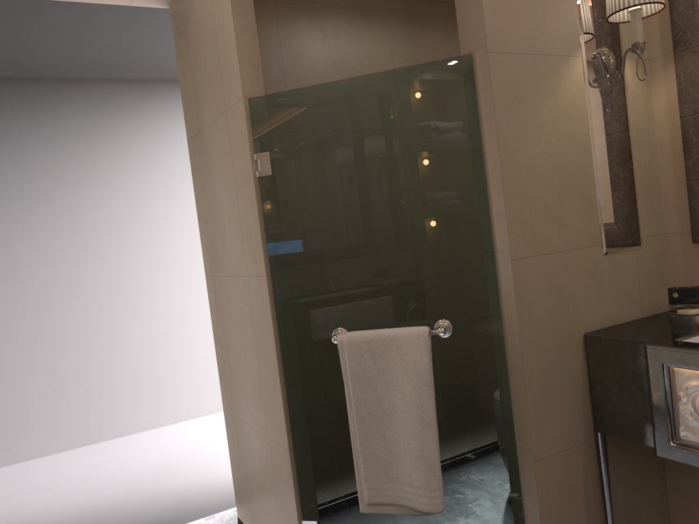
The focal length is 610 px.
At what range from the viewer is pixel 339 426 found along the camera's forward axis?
5.14 meters

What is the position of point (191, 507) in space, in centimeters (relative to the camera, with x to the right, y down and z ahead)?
(-80, 125, 308)

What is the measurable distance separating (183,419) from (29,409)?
1.09 metres

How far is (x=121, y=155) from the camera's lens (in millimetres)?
4539

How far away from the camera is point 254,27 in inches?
84.6

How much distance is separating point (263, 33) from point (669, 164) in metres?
1.84

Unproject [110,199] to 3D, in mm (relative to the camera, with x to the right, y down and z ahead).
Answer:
(-1772, -464, 4496)

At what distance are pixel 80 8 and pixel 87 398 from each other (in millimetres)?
2656

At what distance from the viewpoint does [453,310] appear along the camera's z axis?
512 cm

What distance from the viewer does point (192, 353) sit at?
476cm

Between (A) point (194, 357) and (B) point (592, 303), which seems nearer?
(B) point (592, 303)

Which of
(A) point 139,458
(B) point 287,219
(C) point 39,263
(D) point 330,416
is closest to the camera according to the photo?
(A) point 139,458

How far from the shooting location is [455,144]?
5.33 meters

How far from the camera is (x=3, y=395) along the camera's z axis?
163 inches

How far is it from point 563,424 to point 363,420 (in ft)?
2.13

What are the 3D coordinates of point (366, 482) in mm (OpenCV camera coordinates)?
(56, 740, 2029)

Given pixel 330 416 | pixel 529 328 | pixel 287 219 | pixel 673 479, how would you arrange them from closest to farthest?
pixel 529 328
pixel 673 479
pixel 330 416
pixel 287 219

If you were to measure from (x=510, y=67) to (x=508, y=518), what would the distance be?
11.3 ft

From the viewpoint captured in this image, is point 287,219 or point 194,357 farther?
point 287,219

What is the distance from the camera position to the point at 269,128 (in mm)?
5311

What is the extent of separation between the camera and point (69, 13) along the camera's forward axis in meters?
3.26

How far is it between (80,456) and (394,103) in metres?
3.80

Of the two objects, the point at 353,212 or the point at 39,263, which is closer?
the point at 39,263
